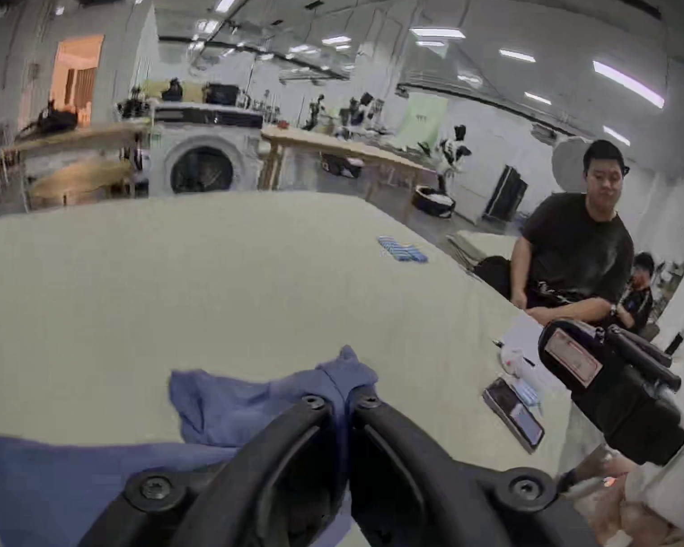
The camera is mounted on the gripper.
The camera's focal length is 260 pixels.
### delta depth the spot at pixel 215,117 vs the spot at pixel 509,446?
68.9 centimeters

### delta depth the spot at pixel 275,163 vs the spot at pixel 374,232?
56.4 centimeters

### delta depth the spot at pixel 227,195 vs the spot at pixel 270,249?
21.3 centimeters

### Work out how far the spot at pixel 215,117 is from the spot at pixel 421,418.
138.5 centimeters

